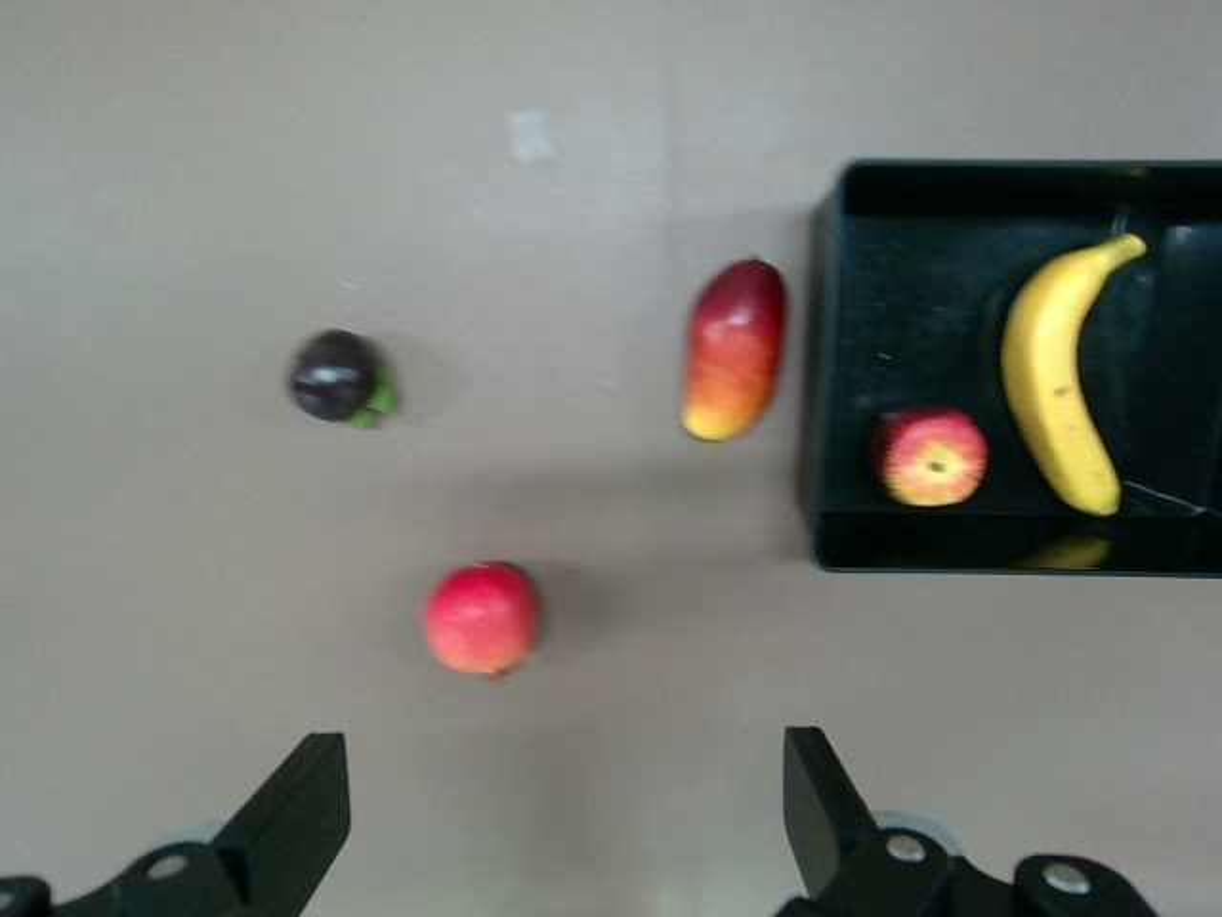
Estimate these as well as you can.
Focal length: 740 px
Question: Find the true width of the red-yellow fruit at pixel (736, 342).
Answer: About 2.3 in.

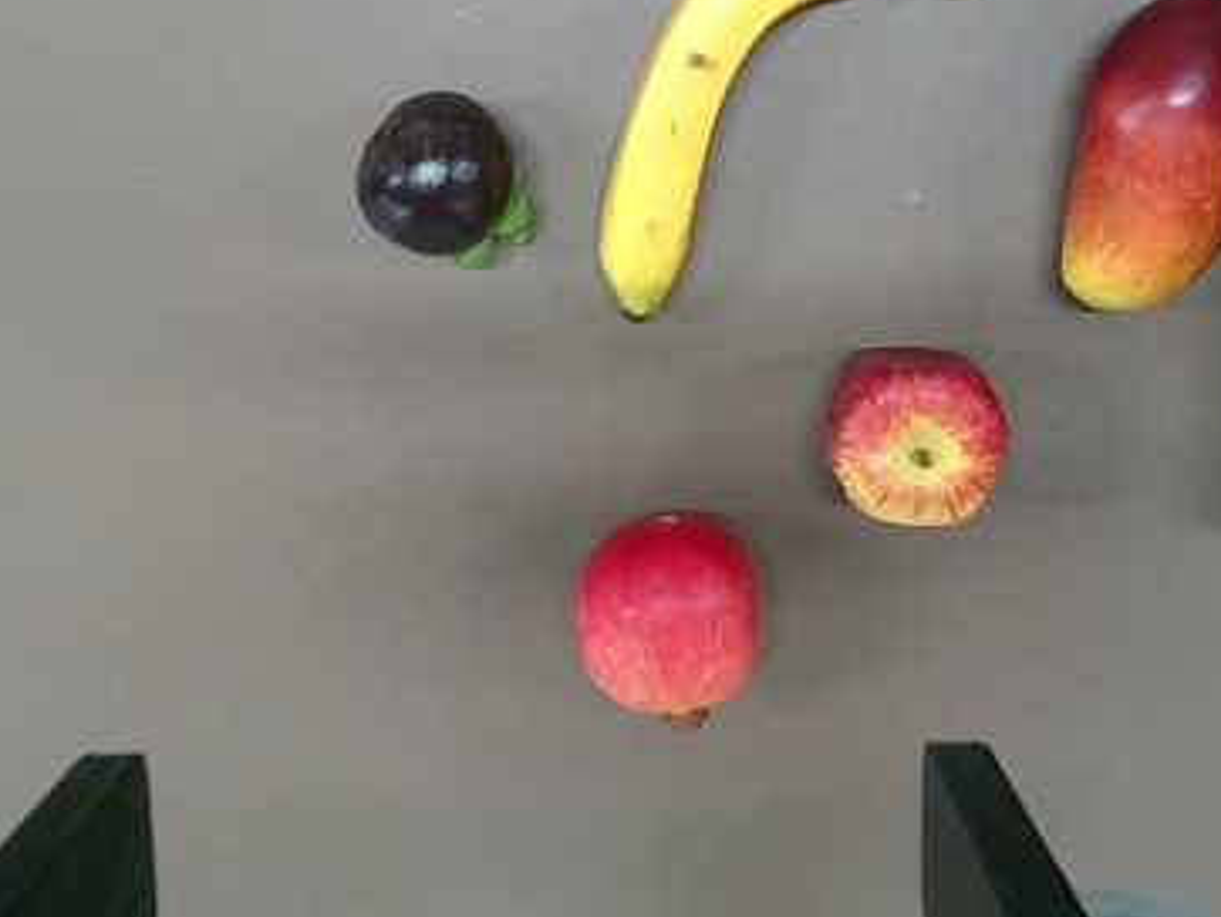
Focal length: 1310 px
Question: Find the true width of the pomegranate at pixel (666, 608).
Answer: About 2.7 in.

